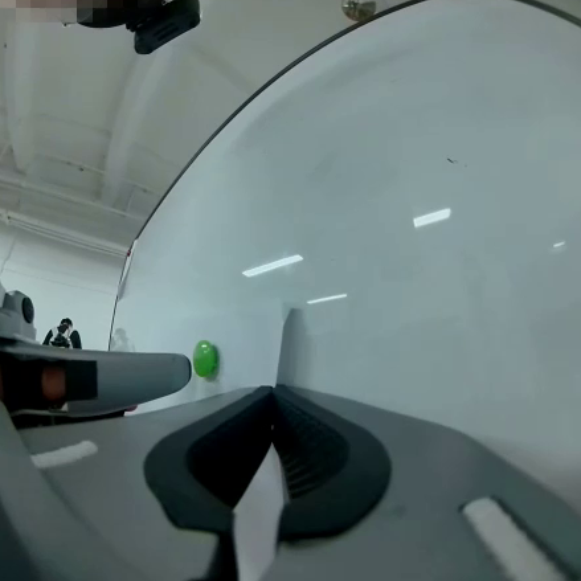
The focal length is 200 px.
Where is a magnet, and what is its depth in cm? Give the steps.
Position in the image: (203, 359)
Edge pixels: (205, 340), (205, 379)
Size in pixels = 379 - 340 = 39 px
True size ≈ 3.1 cm
Distance = focal length × true size / size in pixels = 200 × 3.1 / 39 = 15.9 cm
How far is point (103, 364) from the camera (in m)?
0.079
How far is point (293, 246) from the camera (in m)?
0.127
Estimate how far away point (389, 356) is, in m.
0.076
